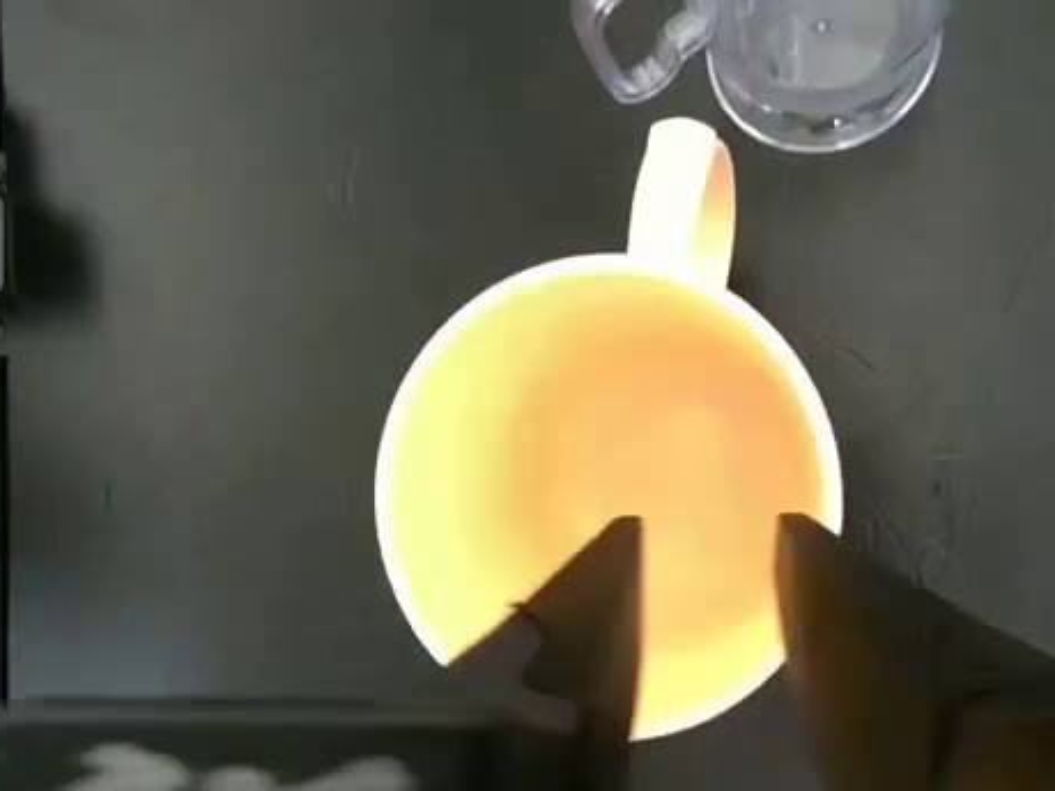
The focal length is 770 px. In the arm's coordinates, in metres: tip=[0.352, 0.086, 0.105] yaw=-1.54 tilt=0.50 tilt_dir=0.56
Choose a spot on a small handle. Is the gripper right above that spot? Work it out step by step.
Small handle: pixel (635, 83)
Where the gripper would land: (777, 512)
Error right in the picture ≈ -0.037 m
Error up in the picture ≈ 0.118 m
Picture right, in the arm's axes = (cos(yaw), sin(yaw)) = (cos(-1.54), sin(-1.54)) = (0.031, -1.000)
Picture up, in the arm's axes = (-sin(yaw), cos(yaw)) = (1.000, 0.031)
Move = error right * picture right + error up * picture up = -0.037 * (0.031, -1.000) + 0.118 * (1.000, 0.031) = (0.117, 0.041) m
Target = tip + move = (0.352, 0.086) + (0.117, 0.041) = (0.469, 0.127) m
Distance to move = sqrt(0.117^2 + 0.041^2) = 0.124 m
Lined up (within 0.02 m)? 0.124 >= 0.02, so no
